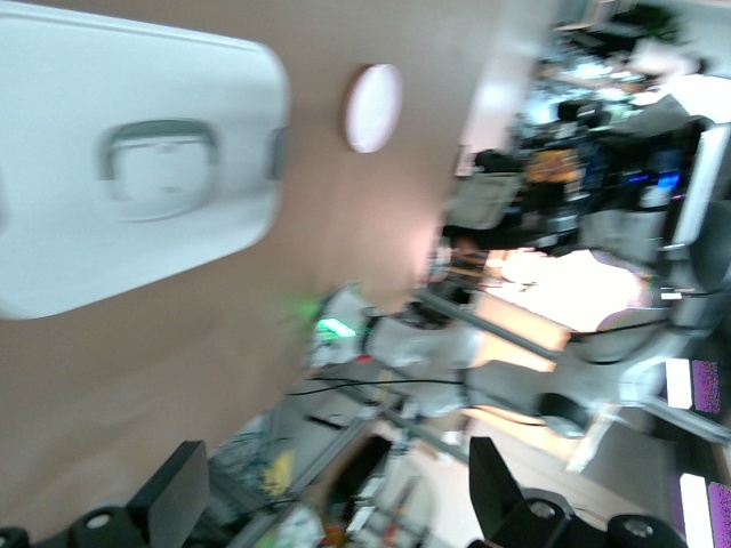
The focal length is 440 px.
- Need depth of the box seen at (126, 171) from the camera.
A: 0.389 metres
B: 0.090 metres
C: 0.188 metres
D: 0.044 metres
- A
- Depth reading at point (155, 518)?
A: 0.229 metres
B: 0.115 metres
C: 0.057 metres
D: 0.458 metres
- B
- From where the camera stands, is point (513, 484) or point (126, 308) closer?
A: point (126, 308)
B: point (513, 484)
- B
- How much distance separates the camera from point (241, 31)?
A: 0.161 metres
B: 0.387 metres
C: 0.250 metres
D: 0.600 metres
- D
